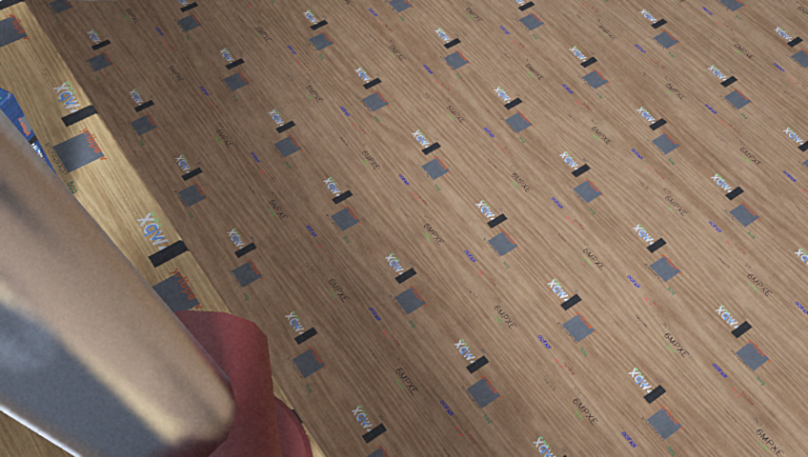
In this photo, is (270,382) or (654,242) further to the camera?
(654,242)

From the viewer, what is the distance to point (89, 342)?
30.9cm

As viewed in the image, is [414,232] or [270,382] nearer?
[270,382]

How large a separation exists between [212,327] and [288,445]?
0.119 metres

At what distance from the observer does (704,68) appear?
5.436 feet

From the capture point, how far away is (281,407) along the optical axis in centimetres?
55.7

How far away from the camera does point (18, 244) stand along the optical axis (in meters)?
0.262

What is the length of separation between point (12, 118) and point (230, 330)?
0.241 meters

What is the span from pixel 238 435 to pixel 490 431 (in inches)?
33.73

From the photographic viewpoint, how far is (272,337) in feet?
4.337

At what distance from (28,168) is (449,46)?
1.466 m

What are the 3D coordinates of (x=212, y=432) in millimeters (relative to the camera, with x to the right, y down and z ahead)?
(-94, 101, 417)

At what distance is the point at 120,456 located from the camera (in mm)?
378

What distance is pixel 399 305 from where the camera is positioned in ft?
4.453

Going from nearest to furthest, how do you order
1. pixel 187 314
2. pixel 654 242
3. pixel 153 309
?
pixel 153 309, pixel 187 314, pixel 654 242

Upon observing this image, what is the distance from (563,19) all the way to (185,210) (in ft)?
2.785

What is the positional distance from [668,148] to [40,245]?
1416 millimetres

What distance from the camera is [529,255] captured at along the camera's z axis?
1413 mm

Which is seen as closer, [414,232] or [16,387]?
[16,387]

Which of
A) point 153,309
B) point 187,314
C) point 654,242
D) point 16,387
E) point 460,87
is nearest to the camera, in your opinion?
point 16,387

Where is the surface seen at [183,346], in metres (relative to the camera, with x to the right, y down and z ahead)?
(-0.099, 0.053, 0.380)

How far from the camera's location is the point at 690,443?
4.072 feet

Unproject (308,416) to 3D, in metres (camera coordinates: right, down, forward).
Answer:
(-0.142, 0.278, 1.253)
